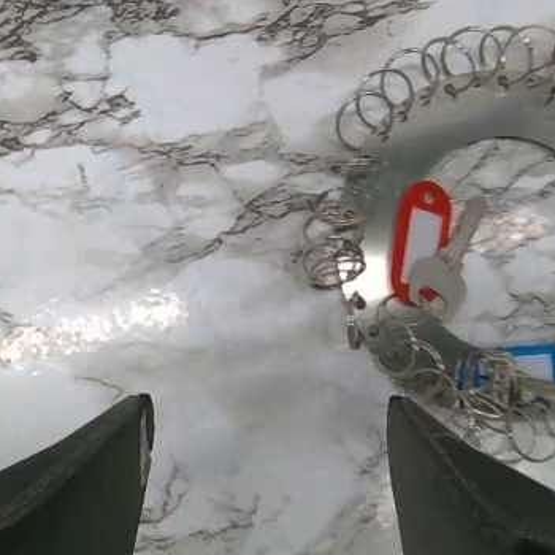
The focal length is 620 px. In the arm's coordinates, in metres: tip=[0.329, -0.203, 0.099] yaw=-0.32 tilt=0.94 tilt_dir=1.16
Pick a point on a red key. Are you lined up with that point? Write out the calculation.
Red key: at (421, 240)
Where the gripper would land if lowered vertically: (249, 397)
Offset right in the image ≈ 0.067 m
Offset up in the image ≈ 0.060 m
Image right, in the arm's axes = (cos(yaw), sin(yaw)) = (cos(-0.32), sin(-0.32)) = (0.949, -0.315)
Image up, in the arm's axes = (-sin(yaw), cos(yaw)) = (0.315, 0.949)
Move = offset right * image right + offset up * image up = 0.067 * (0.949, -0.315) + 0.060 * (0.315, 0.949) = (0.082, 0.036) m
Target = tip + move = (0.329, -0.203) + (0.082, 0.036) = (0.411, -0.167) m
Distance to move = sqrt(0.082^2 + 0.036^2) = 0.090 m
Lined up (within 0.02 m)? 0.090 >= 0.02, so no
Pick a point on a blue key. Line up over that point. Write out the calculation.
Blue key: at (528, 367)
Where the gripper would land if lowered vertically: (249, 397)
Offset right in the image ≈ 0.111 m
Offset up in the image ≈ 0.011 m
Image right, in the arm's axes = (cos(yaw), sin(yaw)) = (cos(-0.32), sin(-0.32)) = (0.949, -0.315)
Image up, in the arm's axes = (-sin(yaw), cos(yaw)) = (0.315, 0.949)
Move = offset right * image right + offset up * image up = 0.111 * (0.949, -0.315) + 0.011 * (0.315, 0.949) = (0.109, -0.025) m
Target = tip + move = (0.329, -0.203) + (0.109, -0.025) = (0.438, -0.228) m
Distance to move = sqrt(0.109^2 + (-0.025)^2) = 0.112 m
Lined up before moving (within 0.02 m)? 0.112 >= 0.02, so no
